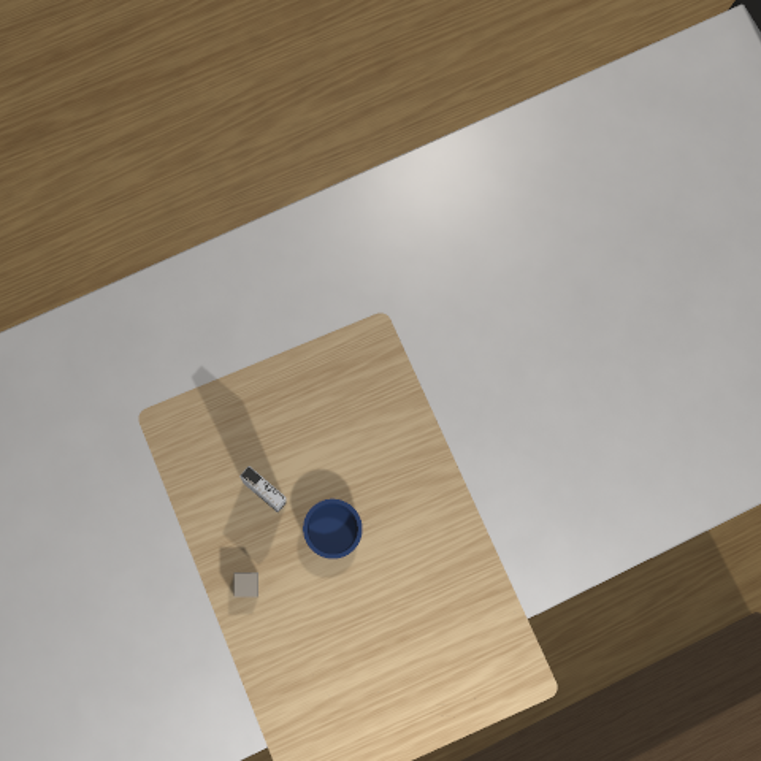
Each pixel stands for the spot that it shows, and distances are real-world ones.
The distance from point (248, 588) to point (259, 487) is 109 mm.
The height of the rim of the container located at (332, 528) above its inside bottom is 19 mm.
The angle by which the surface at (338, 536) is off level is 0°.
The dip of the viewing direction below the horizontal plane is 77°.
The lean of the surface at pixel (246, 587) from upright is 89°.
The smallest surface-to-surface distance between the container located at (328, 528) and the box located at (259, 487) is 24 mm.
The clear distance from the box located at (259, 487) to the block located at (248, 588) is 64 mm.
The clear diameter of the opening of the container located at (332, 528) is 51 mm.
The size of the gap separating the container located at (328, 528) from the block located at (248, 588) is 57 mm.
